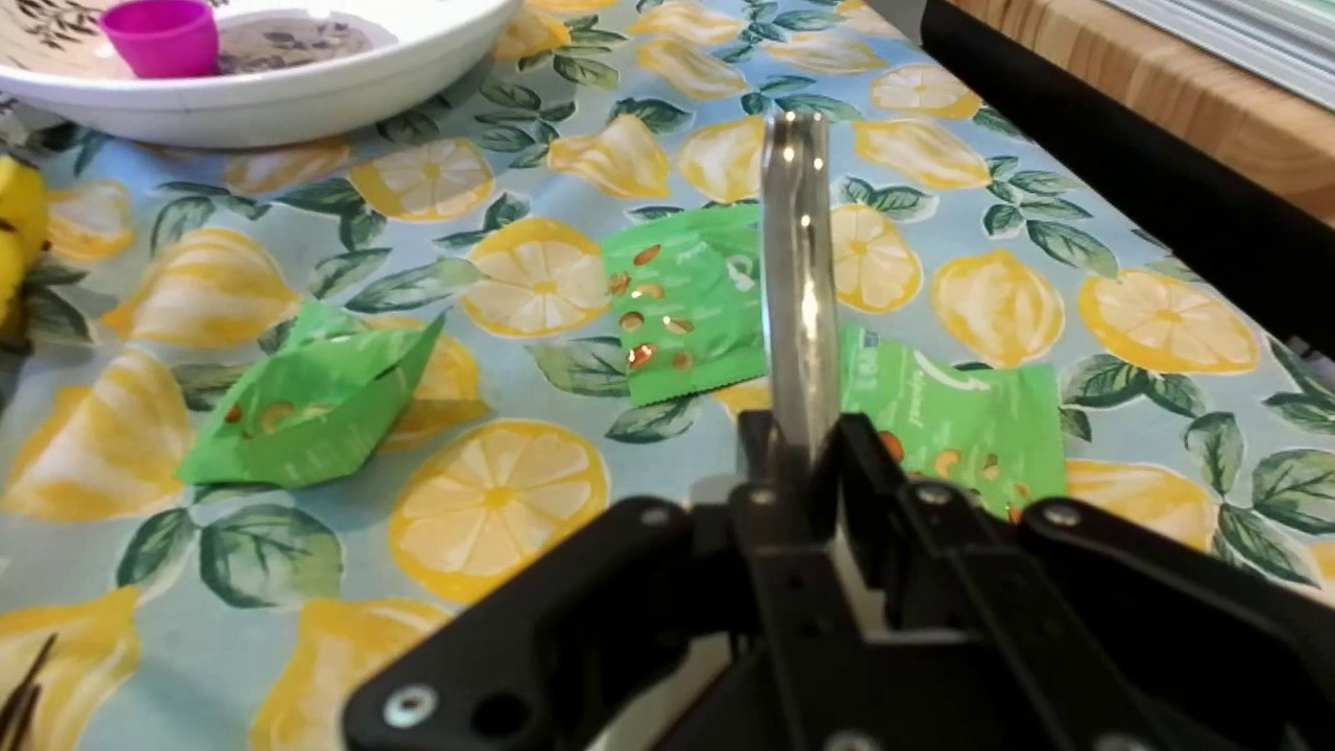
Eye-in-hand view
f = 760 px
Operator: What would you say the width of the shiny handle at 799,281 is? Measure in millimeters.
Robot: 16 millimeters
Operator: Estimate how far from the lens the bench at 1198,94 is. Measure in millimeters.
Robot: 409 millimeters
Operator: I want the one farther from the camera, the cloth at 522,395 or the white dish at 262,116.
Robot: The white dish
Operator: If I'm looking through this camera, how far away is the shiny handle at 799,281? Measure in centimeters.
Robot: 16.3 centimeters
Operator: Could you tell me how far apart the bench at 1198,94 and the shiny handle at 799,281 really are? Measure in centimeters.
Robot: 37.8 centimeters
